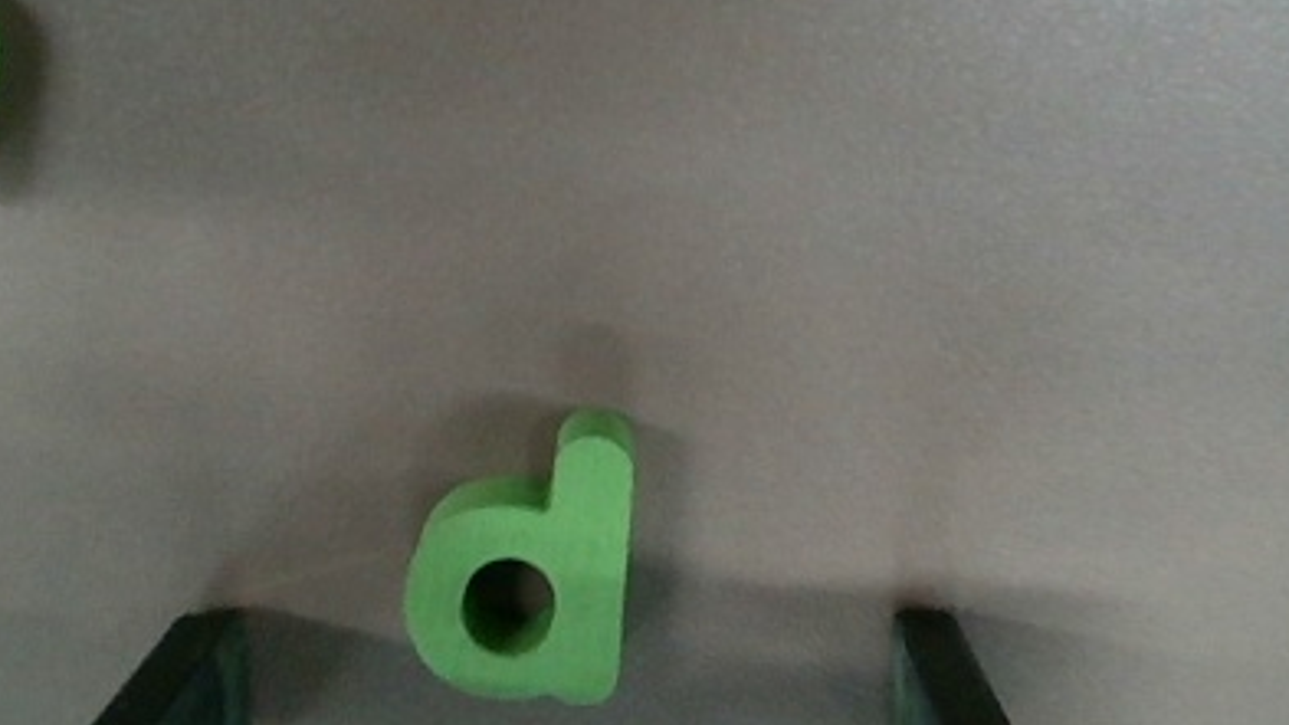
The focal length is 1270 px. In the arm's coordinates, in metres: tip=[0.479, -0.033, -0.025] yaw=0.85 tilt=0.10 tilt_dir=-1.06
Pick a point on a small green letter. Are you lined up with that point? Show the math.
Small green letter: at (500, 533)
Going straight down, the gripper lands at: (566, 647)
Error right in the image ≈ -0.004 m
Error up in the image ≈ 0.029 m
Image right, in the arm's axes = (cos(yaw), sin(yaw)) = (cos(0.85), sin(0.85)) = (0.660, 0.751)
Image up, in the arm's axes = (-sin(yaw), cos(yaw)) = (-0.751, 0.660)
Move = error right × image right + error up × image up = -0.004 × (0.660, 0.751) + 0.029 × (-0.751, 0.660) = (-0.024, 0.016) m
Goal = tip + move = (0.479, -0.033) + (-0.024, 0.016) = (0.455, -0.017) m
Distance to move = √((-0.024)² + 0.016²) = 0.029 m
Lined up (within 0.02 m)? 0.029 ≥ 0.02, so no
